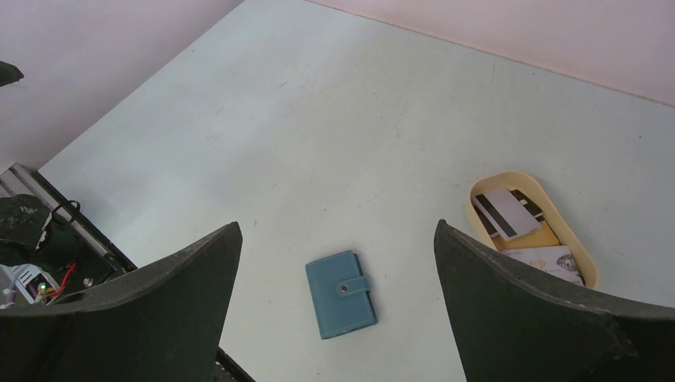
(1) Compare the depth of the spot at pixel (103, 138) and the spot at pixel (117, 283). Which is farther? Reply in plain English.
Solution: The spot at pixel (103, 138), it's more distant.
(2) how far behind the spot at pixel (413, 364), depth-wise, is the spot at pixel (258, 53)? Reply in plain English.
Solution: About 364 millimetres further away.
(3) closer one? the spot at pixel (150, 294) / the spot at pixel (567, 126)
Reply in plain English.
Solution: Closer: the spot at pixel (150, 294)
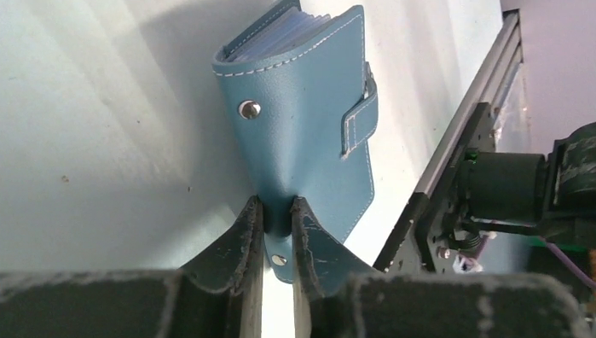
(4) Compare the depth of the spot at pixel (210, 14) and the spot at pixel (2, 147). Which is farther? Reply in plain English.
Solution: The spot at pixel (210, 14), it's more distant.
(5) how far behind the spot at pixel (87, 240), depth-wise, is the spot at pixel (587, 115)? Reply in plain English.
Solution: About 447 millimetres further away.
(6) closer one? the spot at pixel (194, 83) / the spot at pixel (396, 212)
Reply in plain English.
Solution: Closer: the spot at pixel (194, 83)
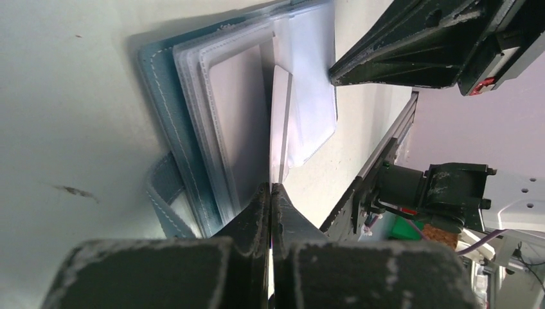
(7) Compare the depth of the spot at pixel (433, 161) and the spot at pixel (141, 125). Which is farther? Reply in plain English.
Solution: The spot at pixel (433, 161), it's more distant.
(8) how far behind the spot at pixel (129, 41), depth-wise, is the spot at pixel (369, 100)? Reply in plain English.
Solution: About 248 millimetres further away.
(9) closer one? the spot at pixel (56, 112) / the spot at pixel (434, 158)
Reply in plain English.
Solution: Closer: the spot at pixel (56, 112)
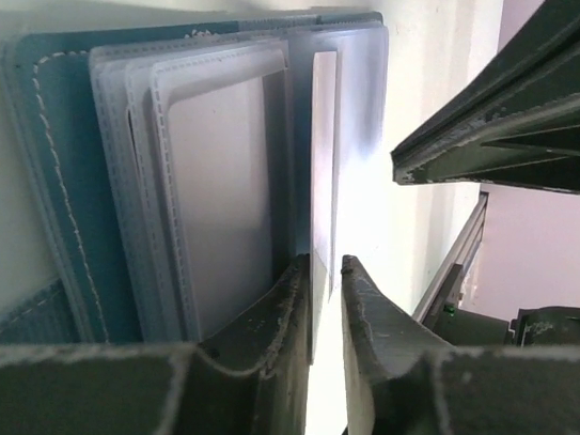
(10) Compare the depth of the spot at pixel (107, 246) and the spot at pixel (365, 159). Which is farther? Reply in plain English.
Solution: The spot at pixel (365, 159), it's more distant.
(11) how far behind the spot at pixel (253, 212), depth-wise, is the spot at pixel (435, 19)? Reply in plain English.
Solution: About 158 millimetres further away.
(12) closer one? the spot at pixel (209, 200) / the spot at pixel (316, 215)
Reply in plain English.
Solution: Closer: the spot at pixel (209, 200)
